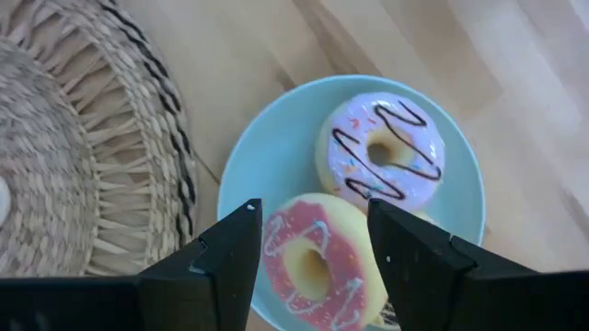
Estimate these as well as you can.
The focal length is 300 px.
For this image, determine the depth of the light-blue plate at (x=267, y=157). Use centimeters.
20.5 centimeters.
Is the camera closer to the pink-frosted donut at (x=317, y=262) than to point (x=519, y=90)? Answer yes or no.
Yes.
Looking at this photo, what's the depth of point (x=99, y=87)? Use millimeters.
197 millimeters.
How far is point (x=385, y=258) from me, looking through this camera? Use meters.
0.092 meters.
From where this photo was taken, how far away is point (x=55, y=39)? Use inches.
7.6 inches.
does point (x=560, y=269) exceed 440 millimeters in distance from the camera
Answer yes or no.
No.
